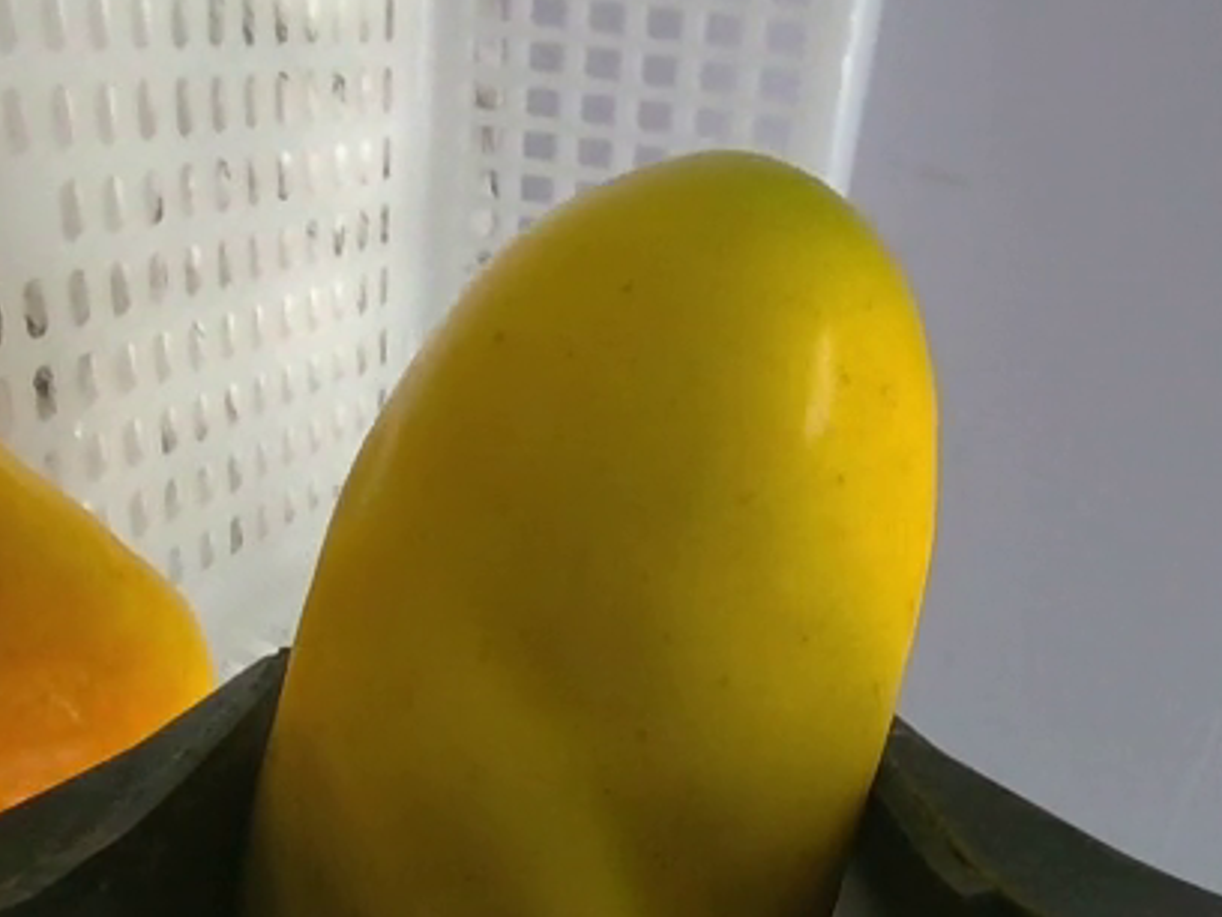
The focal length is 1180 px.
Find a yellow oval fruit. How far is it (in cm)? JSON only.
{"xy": [600, 654], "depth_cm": 8.9}
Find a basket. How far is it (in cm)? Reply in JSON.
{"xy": [121, 118], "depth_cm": 21.0}
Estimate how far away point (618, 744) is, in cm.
9.0
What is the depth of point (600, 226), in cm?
9.5
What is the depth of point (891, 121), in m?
0.301
